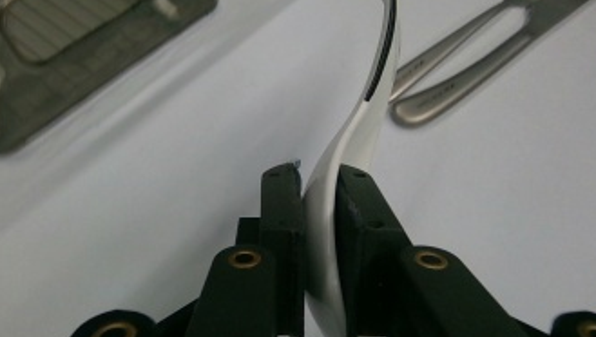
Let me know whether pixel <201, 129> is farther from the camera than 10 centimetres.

yes

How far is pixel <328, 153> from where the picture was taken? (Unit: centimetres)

Roughly 11.0 centimetres.

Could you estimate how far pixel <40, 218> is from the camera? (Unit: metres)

0.165 metres from the camera.

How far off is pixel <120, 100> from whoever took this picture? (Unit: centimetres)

Roughly 19.9 centimetres.

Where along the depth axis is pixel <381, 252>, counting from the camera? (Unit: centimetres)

It's about 7.7 centimetres away.

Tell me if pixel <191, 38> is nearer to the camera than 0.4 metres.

yes

